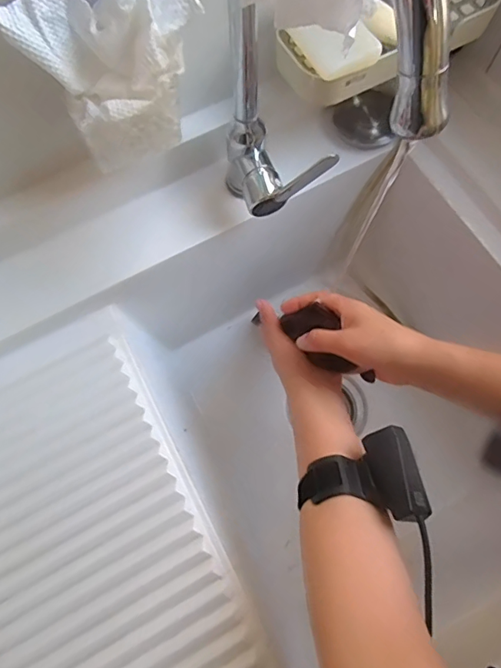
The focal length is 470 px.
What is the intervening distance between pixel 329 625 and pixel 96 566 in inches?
9.57

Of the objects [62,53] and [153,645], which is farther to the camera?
[153,645]

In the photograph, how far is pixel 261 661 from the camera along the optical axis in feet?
1.324

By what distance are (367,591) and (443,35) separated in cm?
33.6

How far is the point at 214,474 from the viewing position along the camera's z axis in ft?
2.021

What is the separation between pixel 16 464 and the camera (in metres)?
0.480

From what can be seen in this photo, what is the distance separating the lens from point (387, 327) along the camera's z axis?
0.417 m

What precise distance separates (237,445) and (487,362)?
356mm

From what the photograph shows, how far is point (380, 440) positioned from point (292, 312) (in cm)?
15.3

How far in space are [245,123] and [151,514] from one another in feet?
1.279

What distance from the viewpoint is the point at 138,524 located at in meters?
0.462

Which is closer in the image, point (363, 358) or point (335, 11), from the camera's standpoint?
point (335, 11)

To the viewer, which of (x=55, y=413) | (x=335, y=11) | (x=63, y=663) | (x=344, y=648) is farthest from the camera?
(x=55, y=413)

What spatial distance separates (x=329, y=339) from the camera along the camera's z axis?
430 millimetres

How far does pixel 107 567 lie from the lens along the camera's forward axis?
1.473 feet

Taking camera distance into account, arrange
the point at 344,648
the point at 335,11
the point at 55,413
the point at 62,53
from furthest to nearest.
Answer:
the point at 55,413 → the point at 62,53 → the point at 344,648 → the point at 335,11

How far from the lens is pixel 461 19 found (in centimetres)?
44.1

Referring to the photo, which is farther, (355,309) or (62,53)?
(355,309)

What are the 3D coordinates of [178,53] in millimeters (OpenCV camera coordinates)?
(-57, -224, 359)

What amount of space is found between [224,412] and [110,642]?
29.4 cm

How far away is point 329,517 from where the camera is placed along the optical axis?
1.216 feet

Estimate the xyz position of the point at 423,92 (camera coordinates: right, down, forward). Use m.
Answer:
(0.085, -0.119, 0.227)

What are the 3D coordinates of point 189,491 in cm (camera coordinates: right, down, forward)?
(-5.8, 14.8, 44.7)
